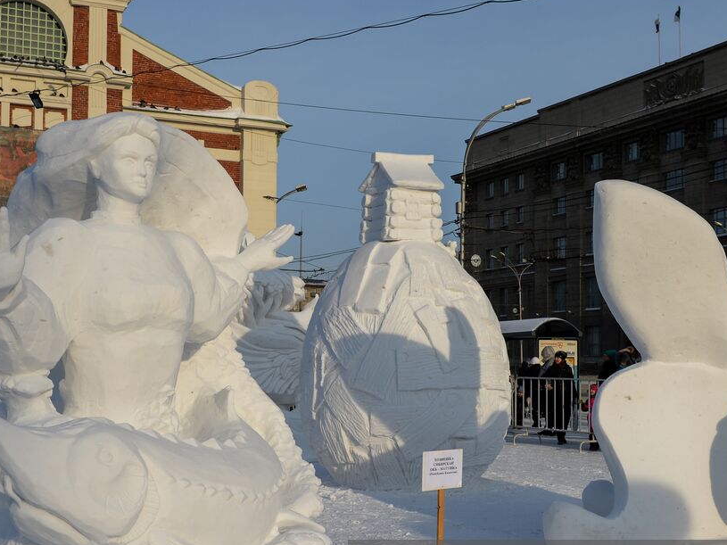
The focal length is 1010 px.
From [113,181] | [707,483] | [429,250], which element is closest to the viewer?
[113,181]

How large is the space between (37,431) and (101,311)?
0.76m

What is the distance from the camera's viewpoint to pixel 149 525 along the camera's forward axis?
378 cm

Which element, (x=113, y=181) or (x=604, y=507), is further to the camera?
(x=604, y=507)

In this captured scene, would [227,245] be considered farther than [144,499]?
Yes

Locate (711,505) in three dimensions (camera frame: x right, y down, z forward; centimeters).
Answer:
(223, 149, 645)

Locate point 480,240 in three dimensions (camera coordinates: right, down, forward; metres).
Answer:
(5.36, -1.47, 46.72)

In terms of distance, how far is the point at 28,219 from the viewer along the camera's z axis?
496 cm

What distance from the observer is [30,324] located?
397 centimetres

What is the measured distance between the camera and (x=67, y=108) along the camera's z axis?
2632cm

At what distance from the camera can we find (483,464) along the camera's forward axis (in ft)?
32.7

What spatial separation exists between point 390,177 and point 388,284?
1.31 meters

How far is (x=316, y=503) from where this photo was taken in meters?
4.92

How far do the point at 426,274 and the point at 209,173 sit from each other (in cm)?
476

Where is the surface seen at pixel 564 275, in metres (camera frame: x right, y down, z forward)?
(7.92, 0.11, 40.11)

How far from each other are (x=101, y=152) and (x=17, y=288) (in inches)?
36.2

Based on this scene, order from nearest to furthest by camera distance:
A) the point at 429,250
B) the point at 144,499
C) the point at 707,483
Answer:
1. the point at 144,499
2. the point at 707,483
3. the point at 429,250

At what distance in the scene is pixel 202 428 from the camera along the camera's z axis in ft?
16.2

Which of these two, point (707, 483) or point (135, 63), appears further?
point (135, 63)

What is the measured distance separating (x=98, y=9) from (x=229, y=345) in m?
23.8

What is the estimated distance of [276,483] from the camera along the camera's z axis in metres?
4.53

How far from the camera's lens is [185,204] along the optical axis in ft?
16.9

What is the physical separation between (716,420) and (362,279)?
13.2ft
